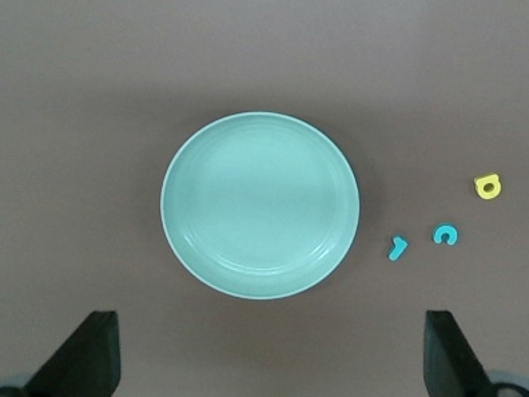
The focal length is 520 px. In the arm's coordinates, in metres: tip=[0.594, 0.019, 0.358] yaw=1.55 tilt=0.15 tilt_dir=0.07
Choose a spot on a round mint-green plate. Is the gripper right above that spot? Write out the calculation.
Round mint-green plate: pixel (258, 201)
Where the gripper would land: (289, 102)
Gap right in the picture ≈ -0.036 m
Gap up in the picture ≈ -0.103 m
Picture right, in the arm's axes = (cos(yaw), sin(yaw)) = (cos(1.55), sin(1.55)) = (0.021, 1.000)
Picture up, in the arm's axes = (-sin(yaw), cos(yaw)) = (-1.000, 0.021)
Move = gap right × picture right + gap up × picture up = -0.036 × (0.021, 1.000) + (-0.103) × (-1.000, 0.021) = (0.102, -0.038) m
Goal = tip + move = (0.594, 0.019) + (0.102, -0.038) = (0.696, -0.019) m
Length of the move = √(0.102² + (-0.038)²) = 0.109 m
Lined up (within 0.02 m)? 0.109 ≥ 0.02, so no
